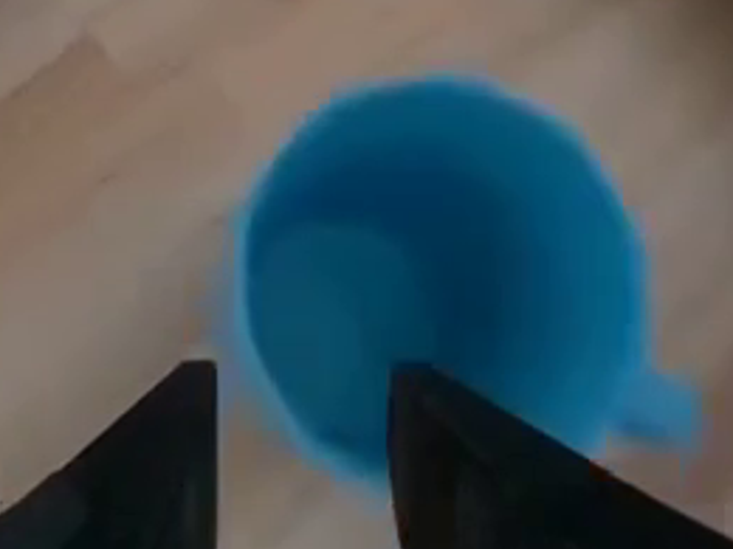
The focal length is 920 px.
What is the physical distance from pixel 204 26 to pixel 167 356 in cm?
10.4

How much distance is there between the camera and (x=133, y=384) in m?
0.26

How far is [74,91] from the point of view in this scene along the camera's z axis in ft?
0.88

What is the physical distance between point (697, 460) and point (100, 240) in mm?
198

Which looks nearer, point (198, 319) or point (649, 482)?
point (198, 319)

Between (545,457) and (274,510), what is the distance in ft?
0.64

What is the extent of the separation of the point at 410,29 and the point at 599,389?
5.90 inches

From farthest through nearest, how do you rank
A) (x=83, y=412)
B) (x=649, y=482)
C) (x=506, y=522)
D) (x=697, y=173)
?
1. (x=697, y=173)
2. (x=649, y=482)
3. (x=83, y=412)
4. (x=506, y=522)

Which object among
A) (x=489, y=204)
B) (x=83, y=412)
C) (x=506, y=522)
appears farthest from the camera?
(x=83, y=412)

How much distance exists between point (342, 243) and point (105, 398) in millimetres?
83

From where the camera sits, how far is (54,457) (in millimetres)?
250

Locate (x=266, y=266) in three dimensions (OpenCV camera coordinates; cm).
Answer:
(-3.0, -0.3, 26.8)

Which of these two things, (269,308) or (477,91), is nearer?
(477,91)

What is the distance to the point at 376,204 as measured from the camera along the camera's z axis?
258mm

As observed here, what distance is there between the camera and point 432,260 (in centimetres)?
26.2

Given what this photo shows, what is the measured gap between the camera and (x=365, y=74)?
294mm

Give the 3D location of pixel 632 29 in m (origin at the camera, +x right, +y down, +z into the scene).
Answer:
(0.089, -0.084, 0.324)

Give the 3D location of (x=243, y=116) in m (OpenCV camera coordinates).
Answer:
(-0.039, -0.049, 0.281)

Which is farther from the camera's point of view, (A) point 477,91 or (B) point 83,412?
(B) point 83,412

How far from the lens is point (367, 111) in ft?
0.65

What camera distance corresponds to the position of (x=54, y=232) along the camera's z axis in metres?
0.26

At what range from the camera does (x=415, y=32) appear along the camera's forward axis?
30.2 centimetres

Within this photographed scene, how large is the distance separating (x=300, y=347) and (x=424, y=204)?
0.187 feet
